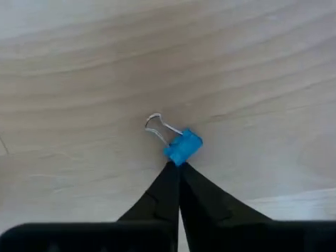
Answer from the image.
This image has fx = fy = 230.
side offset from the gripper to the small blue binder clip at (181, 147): 0.1 centimetres right
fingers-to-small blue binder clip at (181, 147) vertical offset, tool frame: 1.6 centimetres up
